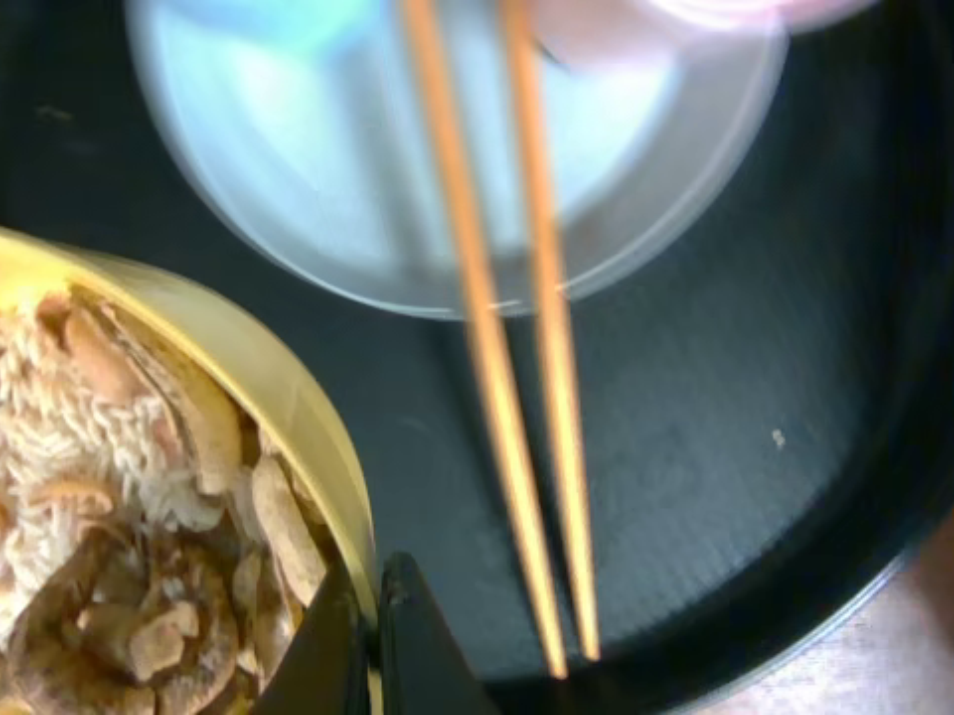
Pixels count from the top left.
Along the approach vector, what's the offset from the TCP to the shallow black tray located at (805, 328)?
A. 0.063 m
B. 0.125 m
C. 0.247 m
B
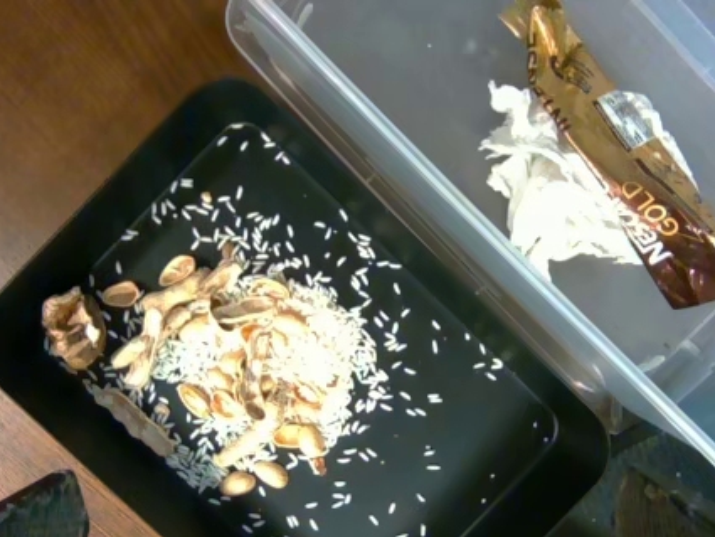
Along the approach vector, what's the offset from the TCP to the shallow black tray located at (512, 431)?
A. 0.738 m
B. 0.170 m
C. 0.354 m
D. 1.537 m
B
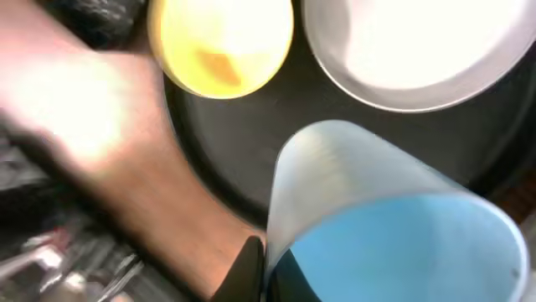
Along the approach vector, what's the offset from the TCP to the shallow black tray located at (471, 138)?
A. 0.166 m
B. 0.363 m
A
